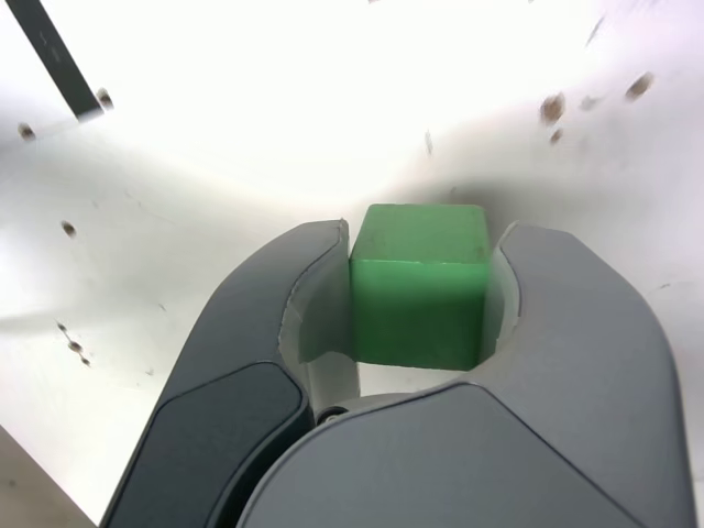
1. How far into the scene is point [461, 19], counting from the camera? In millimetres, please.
Roughly 206 mm.
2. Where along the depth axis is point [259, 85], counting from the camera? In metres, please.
Somewhere near 0.235 m.
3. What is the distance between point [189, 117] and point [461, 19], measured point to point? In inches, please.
I get 6.2 in.
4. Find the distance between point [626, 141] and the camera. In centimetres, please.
Somewhere near 22.1 cm.
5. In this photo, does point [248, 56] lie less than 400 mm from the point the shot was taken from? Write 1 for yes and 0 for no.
1
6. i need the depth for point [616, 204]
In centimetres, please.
That's 23.8 cm.
